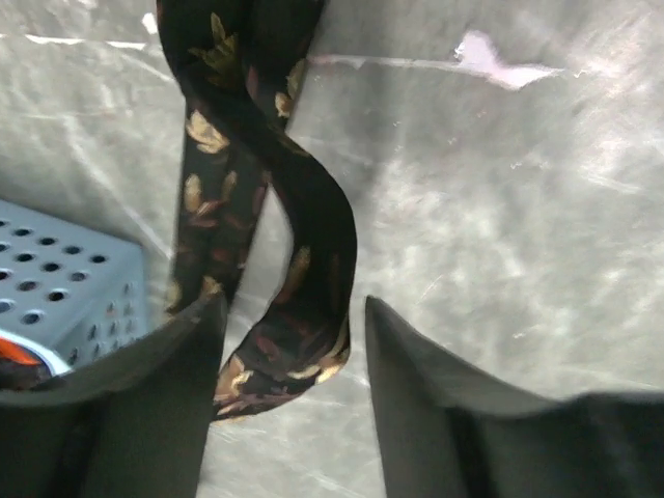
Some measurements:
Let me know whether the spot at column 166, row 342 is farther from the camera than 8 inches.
no
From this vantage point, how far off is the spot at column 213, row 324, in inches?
Close to 4.7 inches.
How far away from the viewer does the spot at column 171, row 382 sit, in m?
Close to 0.086 metres.
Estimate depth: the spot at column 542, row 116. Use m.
0.165 metres or so.
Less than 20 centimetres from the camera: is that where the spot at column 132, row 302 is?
no
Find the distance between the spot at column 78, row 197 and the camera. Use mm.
Roughly 238 millimetres.
